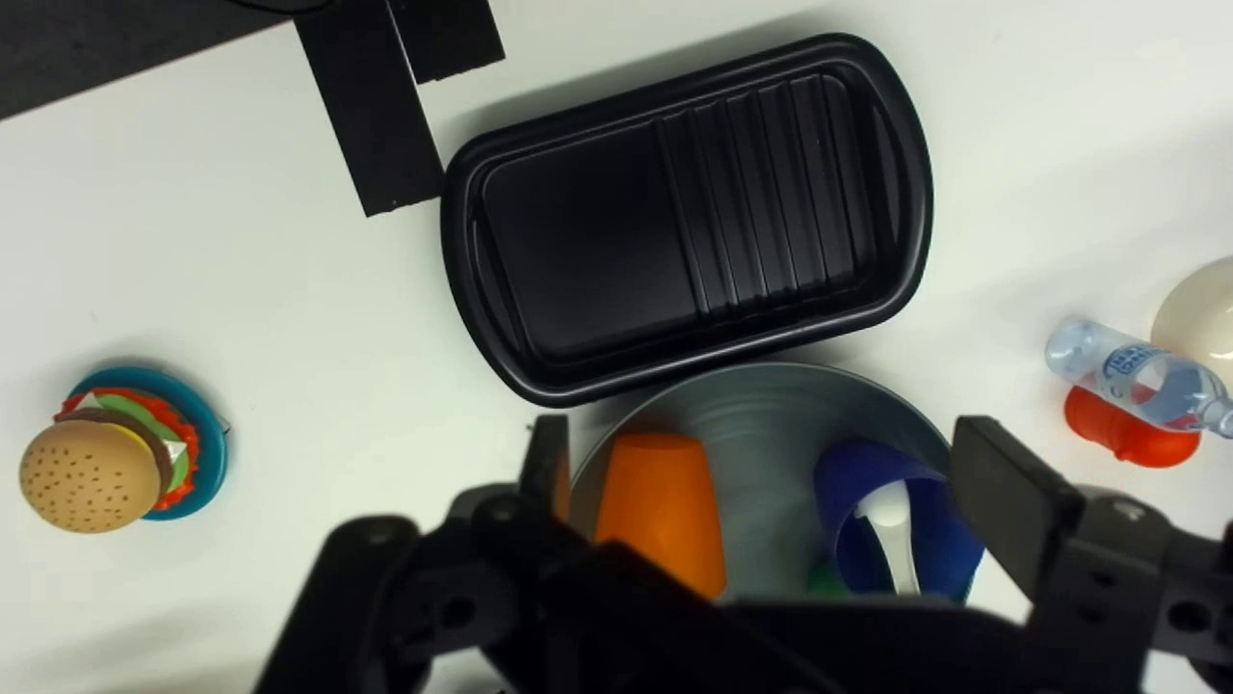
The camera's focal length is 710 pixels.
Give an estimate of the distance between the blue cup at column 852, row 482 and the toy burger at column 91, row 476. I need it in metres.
0.399 metres.
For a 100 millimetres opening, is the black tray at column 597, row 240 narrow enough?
No.
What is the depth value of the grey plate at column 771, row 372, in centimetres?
39.2 centimetres.
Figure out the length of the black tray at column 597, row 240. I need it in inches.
10.0 inches.
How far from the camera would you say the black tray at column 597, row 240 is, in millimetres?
393 millimetres.
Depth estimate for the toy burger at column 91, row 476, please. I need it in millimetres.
371 millimetres.
